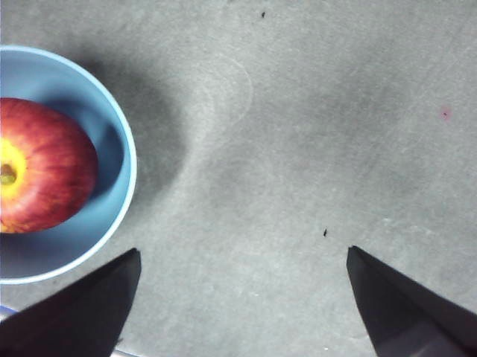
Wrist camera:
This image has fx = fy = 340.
gap fingertips the blue bowl at (37, 74) = 164 millimeters
lateral gap from the jaws to the apple at (48, 158) = left: 96 millimeters
sensor-to-apple at (48, 158) distance = 165 millimeters
